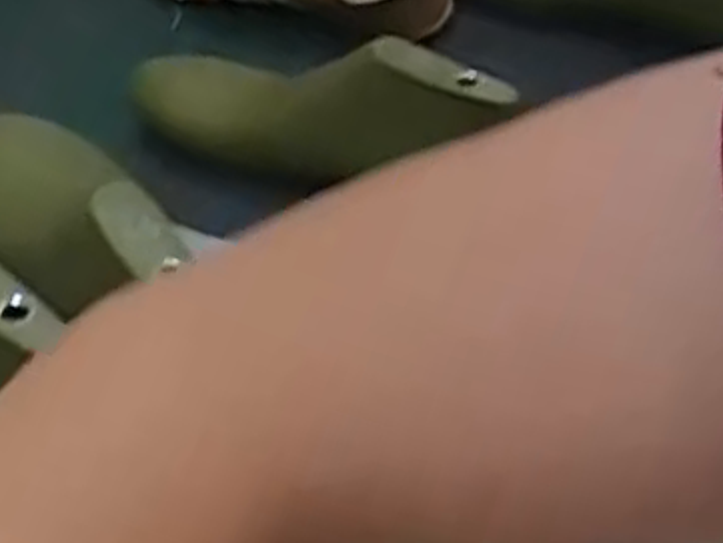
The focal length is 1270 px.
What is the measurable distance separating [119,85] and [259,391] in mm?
763

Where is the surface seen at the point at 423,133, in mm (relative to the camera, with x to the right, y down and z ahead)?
(35, -78, 724)

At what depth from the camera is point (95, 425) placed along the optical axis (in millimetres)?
219

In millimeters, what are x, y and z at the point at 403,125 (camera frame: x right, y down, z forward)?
(24, -82, 719)

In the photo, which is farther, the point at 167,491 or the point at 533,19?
the point at 533,19

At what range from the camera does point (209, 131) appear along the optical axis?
29.92 inches

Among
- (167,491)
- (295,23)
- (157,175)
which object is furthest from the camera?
(295,23)

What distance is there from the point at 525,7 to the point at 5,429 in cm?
75.0

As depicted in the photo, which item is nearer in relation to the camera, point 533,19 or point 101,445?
point 101,445

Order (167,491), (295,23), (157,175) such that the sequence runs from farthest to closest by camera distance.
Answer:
(295,23), (157,175), (167,491)

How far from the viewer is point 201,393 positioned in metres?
0.218

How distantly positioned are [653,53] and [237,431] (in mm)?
794

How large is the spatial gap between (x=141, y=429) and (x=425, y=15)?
724 millimetres

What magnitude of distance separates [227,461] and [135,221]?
31.0 cm

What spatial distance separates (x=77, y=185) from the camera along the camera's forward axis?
0.639m

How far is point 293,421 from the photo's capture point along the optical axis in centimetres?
21.5

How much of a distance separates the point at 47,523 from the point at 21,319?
288 millimetres

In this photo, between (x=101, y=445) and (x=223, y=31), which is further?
(x=223, y=31)

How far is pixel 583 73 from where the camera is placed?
96.1 cm

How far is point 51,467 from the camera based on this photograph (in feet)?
0.715

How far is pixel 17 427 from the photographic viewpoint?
0.224 m

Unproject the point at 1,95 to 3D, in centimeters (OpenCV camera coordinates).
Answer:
(-26.8, -13.0, 95.8)

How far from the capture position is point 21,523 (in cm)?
21.4
